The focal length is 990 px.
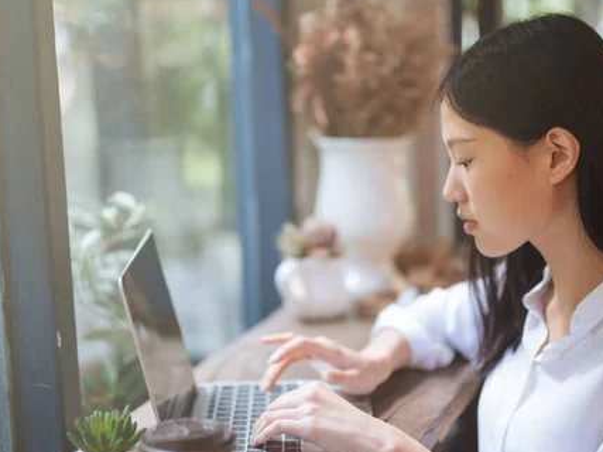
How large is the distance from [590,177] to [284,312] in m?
1.05

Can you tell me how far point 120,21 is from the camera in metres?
1.94

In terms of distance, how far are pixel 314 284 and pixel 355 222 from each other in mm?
228

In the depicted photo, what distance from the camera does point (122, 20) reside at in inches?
76.9

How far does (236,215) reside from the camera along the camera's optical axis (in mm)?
2501

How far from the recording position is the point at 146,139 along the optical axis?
6.74 feet

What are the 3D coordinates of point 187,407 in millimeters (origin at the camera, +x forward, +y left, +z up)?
(1467, 170, -270)

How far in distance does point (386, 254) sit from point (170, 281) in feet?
1.64

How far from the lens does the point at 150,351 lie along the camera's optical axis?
1.33m

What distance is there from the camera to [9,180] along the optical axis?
127 centimetres

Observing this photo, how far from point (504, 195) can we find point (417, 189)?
65.7 inches

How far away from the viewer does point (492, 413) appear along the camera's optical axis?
58.2 inches

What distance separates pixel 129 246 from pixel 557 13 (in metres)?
0.83

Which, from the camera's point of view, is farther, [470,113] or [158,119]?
[158,119]

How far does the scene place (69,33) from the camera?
1.68 meters

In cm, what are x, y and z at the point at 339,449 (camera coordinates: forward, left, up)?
(124, -5, -28)

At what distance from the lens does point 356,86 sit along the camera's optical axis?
85.1 inches

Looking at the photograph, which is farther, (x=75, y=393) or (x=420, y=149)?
(x=420, y=149)

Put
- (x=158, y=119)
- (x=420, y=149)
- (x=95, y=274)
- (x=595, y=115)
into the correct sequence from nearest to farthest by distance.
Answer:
(x=595, y=115) < (x=95, y=274) < (x=158, y=119) < (x=420, y=149)

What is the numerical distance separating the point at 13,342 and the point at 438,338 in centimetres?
77

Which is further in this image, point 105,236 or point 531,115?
point 105,236

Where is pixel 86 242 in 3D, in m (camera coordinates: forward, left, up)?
(1.61, 0.35, -0.03)

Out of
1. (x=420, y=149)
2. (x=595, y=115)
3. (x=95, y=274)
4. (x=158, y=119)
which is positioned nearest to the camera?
(x=595, y=115)
